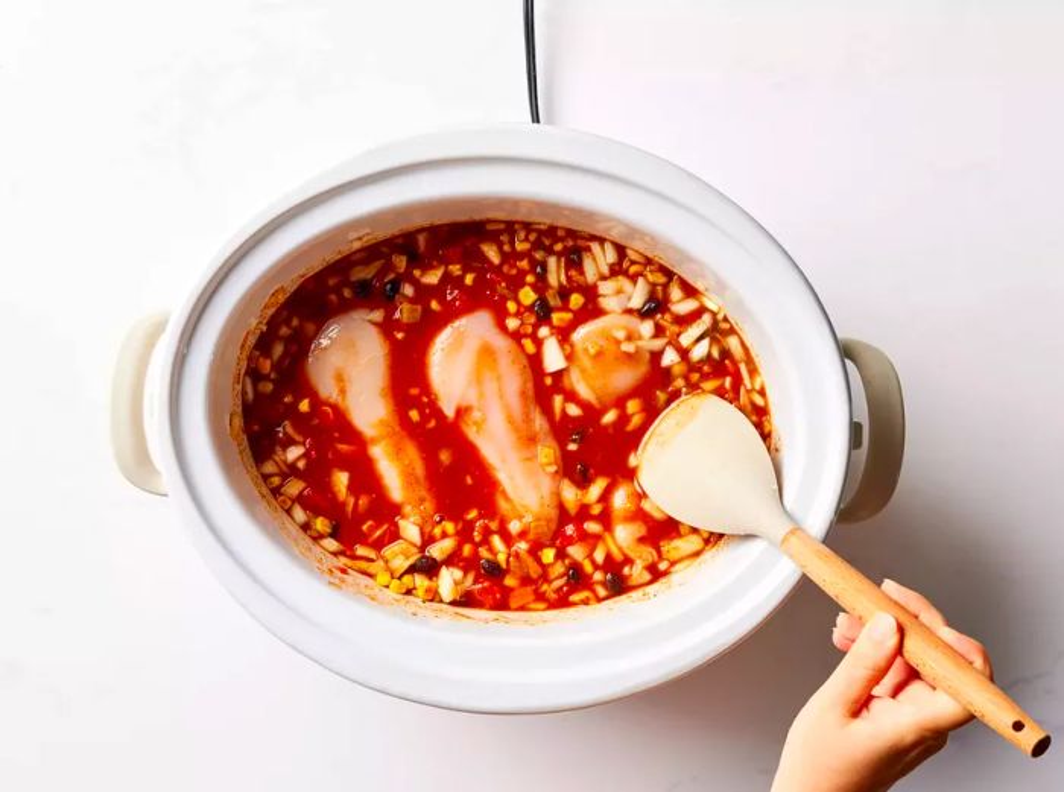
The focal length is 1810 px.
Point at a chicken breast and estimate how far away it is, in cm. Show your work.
Position in the image: (499, 417)
Endpoints: (456, 319), (551, 535)
Apparent size = sqrt((551 - 456)^2 + (535 - 319)^2) = 236 px
Actual size: about 13.6 cm
Distance = focal length * actual size / apparent size = 1810 * 13.6 / 236 = 104.3 cm
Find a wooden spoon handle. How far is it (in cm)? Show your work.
Position in the image: (917, 643)
Endpoints: (786, 534), (1045, 750)
Apparent size = sqrt((1045 - 786)^2 + (750 - 534)^2) = 337 px
Actual size: about 15.9 cm
Distance = focal length * actual size / apparent size = 1810 * 15.9 / 337 = 85.4 cm
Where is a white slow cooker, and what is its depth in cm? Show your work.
Position in the image: (484, 642)
Endpoints: (113, 429), (897, 417)
Apparent size = sqrt((897 - 113)^2 + (429 - 417)^2) = 784 px
Actual size: about 42.0 cm
Distance = focal length * actual size / apparent size = 1810 * 42.0 / 784 = 97.0 cm
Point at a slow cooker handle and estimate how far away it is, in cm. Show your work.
Position in the image: (876, 432)
Endpoints: (874, 516), (877, 348)
Apparent size = sqrt((877 - 874)^2 + (516 - 348)^2) = 168 px
Actual size: about 9.2 cm
Distance = focal length * actual size / apparent size = 1810 * 9.2 / 168 = 99.1 cm
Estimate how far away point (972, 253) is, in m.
1.119
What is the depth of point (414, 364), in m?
1.045
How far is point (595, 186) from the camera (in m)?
0.956
